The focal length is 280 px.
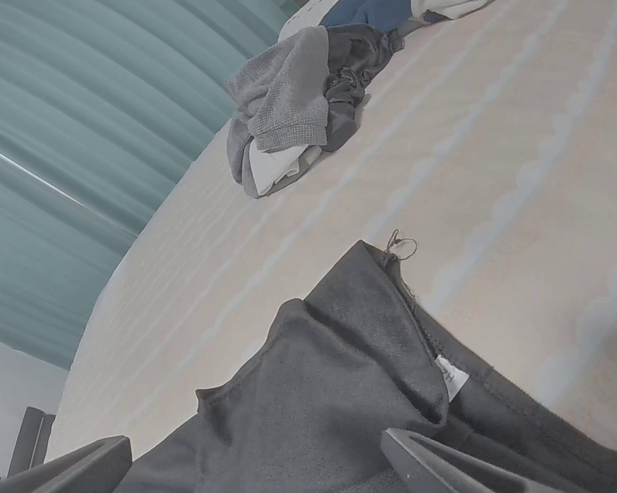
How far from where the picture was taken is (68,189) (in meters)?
1.235

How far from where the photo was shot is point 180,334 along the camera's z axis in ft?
1.065

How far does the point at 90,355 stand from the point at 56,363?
1.918 metres

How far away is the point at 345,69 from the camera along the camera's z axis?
1.227 feet

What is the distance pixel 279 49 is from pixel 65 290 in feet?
6.839

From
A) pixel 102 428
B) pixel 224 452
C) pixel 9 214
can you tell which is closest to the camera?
pixel 224 452

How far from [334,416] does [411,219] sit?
0.140 metres

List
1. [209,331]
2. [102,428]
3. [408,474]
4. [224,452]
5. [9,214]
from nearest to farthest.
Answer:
[408,474], [224,452], [209,331], [102,428], [9,214]

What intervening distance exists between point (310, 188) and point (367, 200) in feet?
0.307

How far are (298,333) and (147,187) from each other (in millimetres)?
1614

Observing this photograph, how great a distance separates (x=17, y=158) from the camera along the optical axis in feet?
3.329

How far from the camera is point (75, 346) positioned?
1690 mm

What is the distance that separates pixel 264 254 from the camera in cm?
29.9

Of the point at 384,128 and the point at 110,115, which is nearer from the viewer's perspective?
the point at 384,128

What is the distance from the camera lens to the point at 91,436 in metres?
0.341

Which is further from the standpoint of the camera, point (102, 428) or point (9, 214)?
point (9, 214)

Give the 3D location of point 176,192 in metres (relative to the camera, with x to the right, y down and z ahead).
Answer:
(-0.537, -0.241, 1.071)

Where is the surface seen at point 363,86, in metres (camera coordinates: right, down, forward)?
(0.083, -0.227, 0.382)

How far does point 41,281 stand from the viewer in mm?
1358

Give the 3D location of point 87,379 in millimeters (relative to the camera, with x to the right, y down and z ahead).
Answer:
(-613, 357, 555)

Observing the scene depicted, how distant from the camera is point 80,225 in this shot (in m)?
1.347

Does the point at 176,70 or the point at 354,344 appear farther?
the point at 176,70

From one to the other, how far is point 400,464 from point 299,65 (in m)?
0.380
